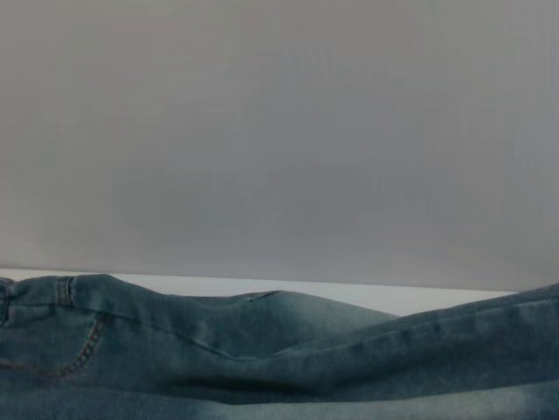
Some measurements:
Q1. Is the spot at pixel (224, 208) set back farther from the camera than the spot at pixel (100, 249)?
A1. No.

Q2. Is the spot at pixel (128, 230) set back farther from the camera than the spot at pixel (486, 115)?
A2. Yes.

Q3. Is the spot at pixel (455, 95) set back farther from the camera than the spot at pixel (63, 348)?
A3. No.

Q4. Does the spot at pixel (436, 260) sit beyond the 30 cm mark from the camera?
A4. Yes.

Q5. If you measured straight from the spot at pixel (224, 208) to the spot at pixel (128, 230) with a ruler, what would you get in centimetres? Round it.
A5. 11 cm.

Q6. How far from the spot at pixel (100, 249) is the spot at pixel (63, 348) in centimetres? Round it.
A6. 15 cm.

